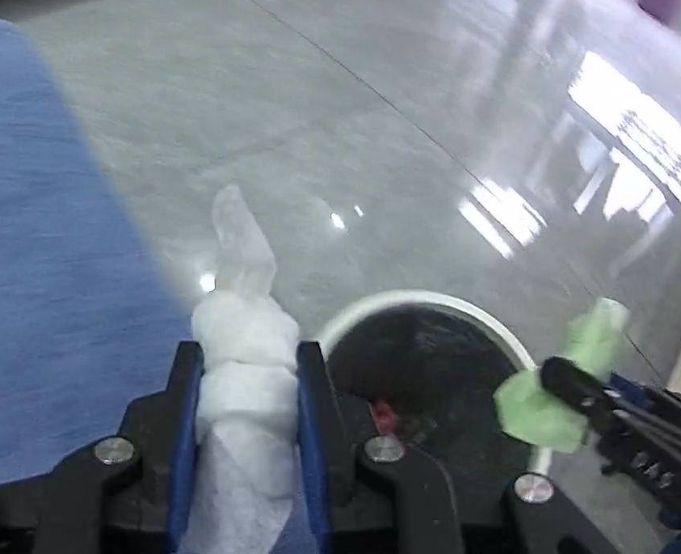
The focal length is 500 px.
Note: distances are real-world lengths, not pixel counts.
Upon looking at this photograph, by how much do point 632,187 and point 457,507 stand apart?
4.537 feet

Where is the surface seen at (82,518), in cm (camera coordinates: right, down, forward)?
(-3.7, 3.8, 6.2)

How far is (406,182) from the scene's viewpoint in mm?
945

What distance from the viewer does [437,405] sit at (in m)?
0.569

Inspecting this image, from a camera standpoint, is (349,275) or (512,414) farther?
(349,275)

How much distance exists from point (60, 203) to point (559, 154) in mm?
1210

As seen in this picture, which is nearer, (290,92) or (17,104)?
(17,104)

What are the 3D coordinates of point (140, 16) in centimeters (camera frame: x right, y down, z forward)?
(-51.0, -68.7, 110.4)

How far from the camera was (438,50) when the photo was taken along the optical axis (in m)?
1.313

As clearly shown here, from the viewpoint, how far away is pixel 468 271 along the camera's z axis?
0.854 m

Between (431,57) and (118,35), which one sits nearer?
(118,35)

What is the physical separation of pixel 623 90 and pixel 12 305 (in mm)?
1975

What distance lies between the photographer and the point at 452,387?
547 millimetres

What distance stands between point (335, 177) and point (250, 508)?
0.835 m

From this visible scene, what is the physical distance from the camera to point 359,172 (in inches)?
36.51

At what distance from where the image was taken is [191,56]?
3.392 ft

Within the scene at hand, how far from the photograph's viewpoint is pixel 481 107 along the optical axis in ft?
3.865

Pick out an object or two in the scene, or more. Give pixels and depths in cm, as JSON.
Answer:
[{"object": "white tissue", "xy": [243, 393], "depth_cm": 10.5}]
